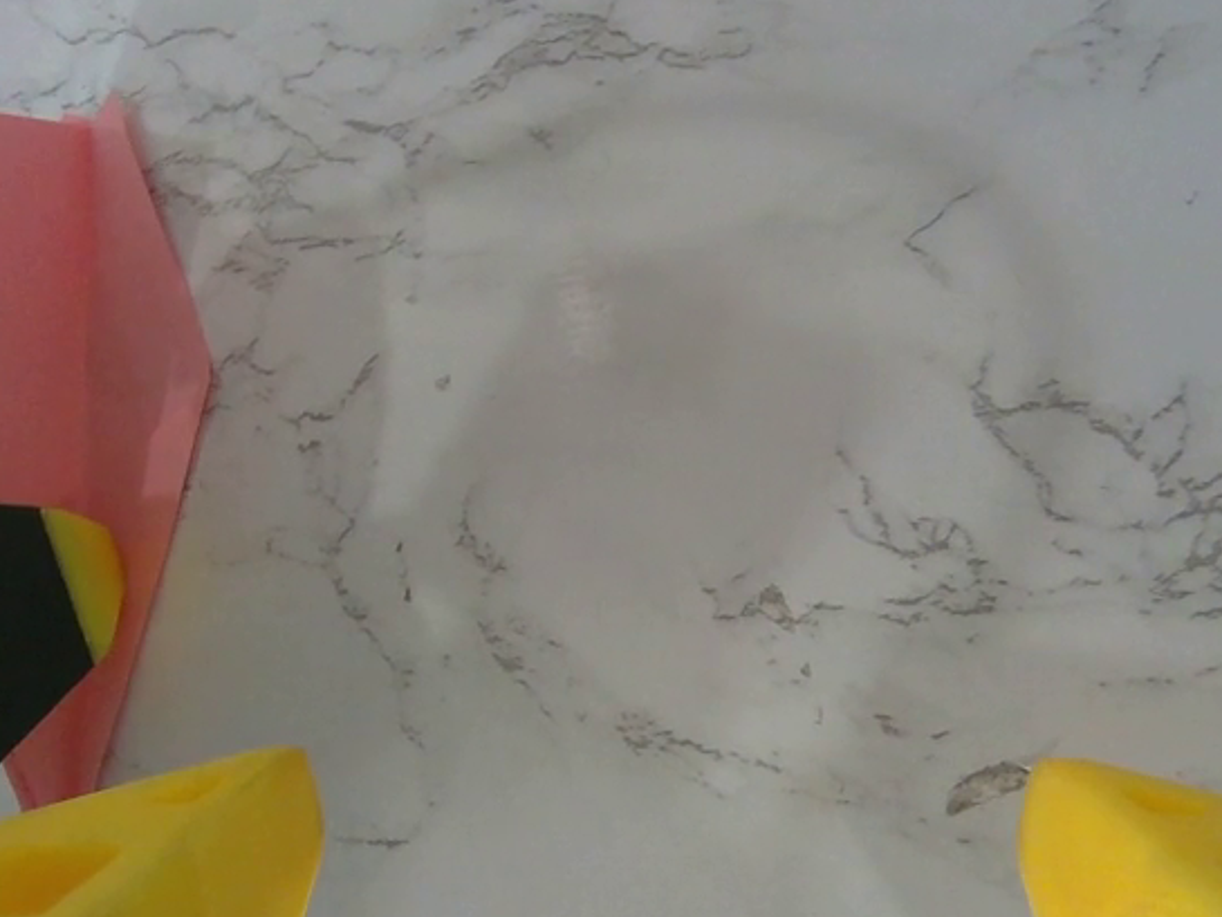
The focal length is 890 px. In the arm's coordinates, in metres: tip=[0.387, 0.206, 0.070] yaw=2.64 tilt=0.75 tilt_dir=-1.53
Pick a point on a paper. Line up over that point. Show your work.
Paper: pixel (79, 368)
Going straight down, the gripper lands at: (822, 742)
Gap right in the image ≈ -0.204 m
Gap up in the image ≈ 0.088 m
Image right, in the arm's axes = (cos(yaw), sin(yaw)) = (cos(2.64), sin(2.64)) = (-0.877, 0.481)
Image up, in the arm's axes = (-sin(yaw), cos(yaw)) = (-0.481, -0.877)
Move = gap right × image right + gap up × image up = -0.204 × (-0.877, 0.481) + 0.088 × (-0.481, -0.877) = (0.137, -0.175) m
Target = tip + move = (0.387, 0.206) + (0.137, -0.175) = (0.524, 0.031) m
Length of the move = √(0.137² + (-0.175)²) = 0.222 m
Lined up to begin with (within 0.02 m)? 0.222 ≥ 0.02, so no
